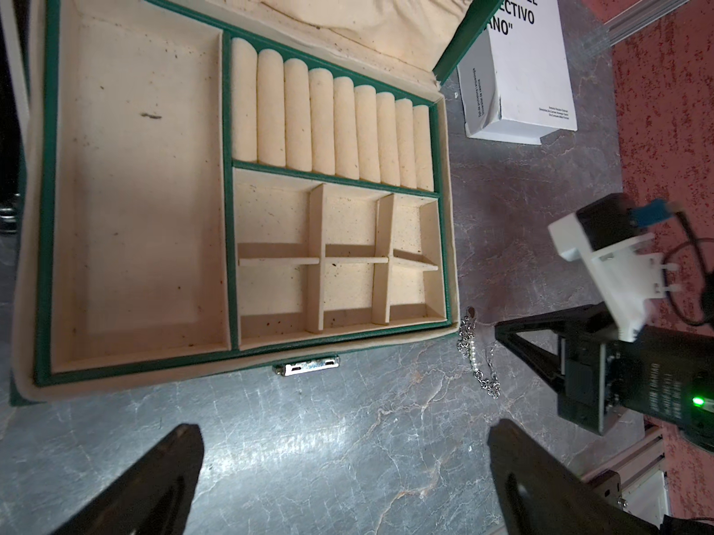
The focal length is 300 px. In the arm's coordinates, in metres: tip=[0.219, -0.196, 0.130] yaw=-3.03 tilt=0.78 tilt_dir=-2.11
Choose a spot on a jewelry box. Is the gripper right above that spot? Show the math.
Jewelry box: at (40, 232)
Going straight down, the gripper lands at: (250, 368)
Offset right in the image ≈ -0.090 m
Offset up in the image ≈ 0.063 m
Image right, in the arm's axes = (cos(yaw), sin(yaw)) = (cos(-3.03), sin(-3.03)) = (-0.994, -0.111)
Image up, in the arm's axes = (-sin(yaw), cos(yaw)) = (0.111, -0.994)
Move = offset right × image right + offset up × image up = -0.090 × (-0.994, -0.111) + 0.063 × (0.111, -0.994) = (0.096, -0.053) m
Goal = tip + move = (0.219, -0.196) + (0.096, -0.053) = (0.315, -0.249) m
Length of the move = √(0.096² + (-0.053)²) = 0.110 m
Lined up (within 0.02 m)? 0.110 ≥ 0.02, so no
